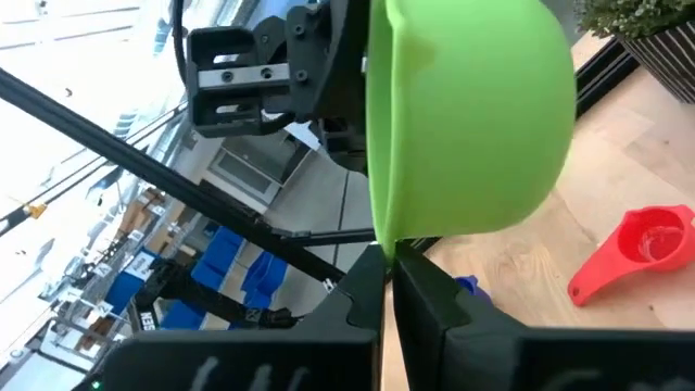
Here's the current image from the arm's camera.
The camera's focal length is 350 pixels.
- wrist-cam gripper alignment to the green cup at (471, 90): right by 0.9 in and up by 1.9 in
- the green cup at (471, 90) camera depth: 3.7 in
